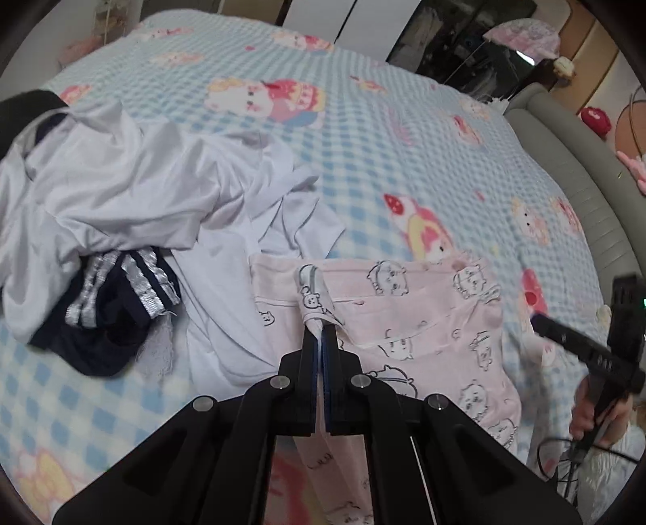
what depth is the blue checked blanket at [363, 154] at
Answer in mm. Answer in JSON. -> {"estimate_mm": 318}
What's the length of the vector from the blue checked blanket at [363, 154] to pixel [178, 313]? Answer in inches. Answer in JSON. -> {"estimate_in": 12}
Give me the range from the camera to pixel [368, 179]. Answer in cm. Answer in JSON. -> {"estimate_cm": 28}
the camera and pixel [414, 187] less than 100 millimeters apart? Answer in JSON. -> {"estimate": false}
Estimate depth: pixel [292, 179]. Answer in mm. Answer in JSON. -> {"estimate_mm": 231}
